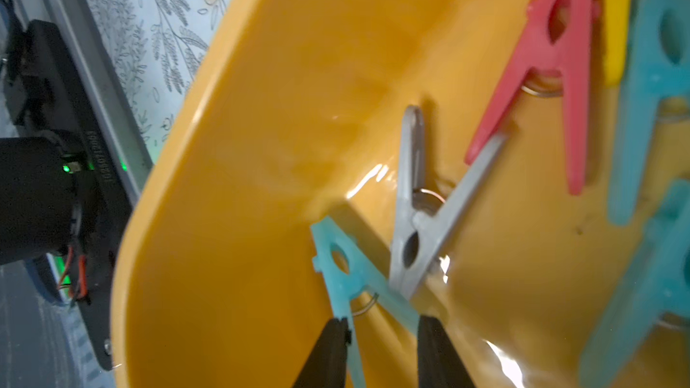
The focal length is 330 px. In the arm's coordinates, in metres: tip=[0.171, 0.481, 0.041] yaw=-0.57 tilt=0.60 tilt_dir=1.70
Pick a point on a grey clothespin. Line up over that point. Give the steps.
Grey clothespin: at (422, 230)
Spot straight below the gripper: (403, 309)
Error right in the picture ≈ 0.008 m
Error up in the picture ≈ 0.028 m
Picture right, in the arm's axes = (cos(yaw), sin(yaw)) = (cos(-0.57), sin(-0.57)) = (0.842, -0.540)
Picture up, in the arm's axes = (-sin(yaw), cos(yaw)) = (0.540, 0.842)
Move = error right × picture right + error up × picture up = 0.008 × (0.842, -0.540) + 0.028 × (0.540, 0.842) = (0.022, 0.019) m
Goal = tip + move = (0.171, 0.481) + (0.022, 0.019) = (0.193, 0.500) m
Length of the move = √(0.022² + 0.019²) = 0.029 m
Already lined up (within 0.02 m)? 0.029 ≥ 0.02, so no
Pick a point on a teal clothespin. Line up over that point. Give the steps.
Teal clothespin: at (683, 272)
Spot straight below the gripper: (403, 309)
Error right in the picture ≈ 0.072 m
Error up in the picture ≈ 0.025 m
Picture right, in the arm's axes = (cos(yaw), sin(yaw)) = (cos(-0.57), sin(-0.57)) = (0.842, -0.540)
Picture up, in the arm's axes = (-sin(yaw), cos(yaw)) = (0.540, 0.842)
Move = error right × picture right + error up × picture up = 0.072 × (0.842, -0.540) + 0.025 × (0.540, 0.842) = (0.074, -0.018) m
Goal = tip + move = (0.171, 0.481) + (0.074, -0.018) = (0.245, 0.463) m
Length of the move = √(0.074² + (-0.018)²) = 0.076 m
Already lined up (within 0.02 m)? 0.076 ≥ 0.02, so no
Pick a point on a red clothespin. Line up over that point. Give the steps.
Red clothespin: at (551, 57)
Spot straight below the gripper: (403, 309)
Error right in the picture ≈ 0.043 m
Error up in the picture ≈ 0.073 m
Picture right, in the arm's axes = (cos(yaw), sin(yaw)) = (cos(-0.57), sin(-0.57)) = (0.842, -0.540)
Picture up, in the arm's axes = (-sin(yaw), cos(yaw)) = (0.540, 0.842)
Move = error right × picture right + error up × picture up = 0.043 × (0.842, -0.540) + 0.073 × (0.540, 0.842) = (0.076, 0.038) m
Goal = tip + move = (0.171, 0.481) + (0.076, 0.038) = (0.247, 0.519) m
Length of the move = √(0.076² + 0.038²) = 0.085 m
Already lined up (within 0.02 m)? 0.085 ≥ 0.02, so no
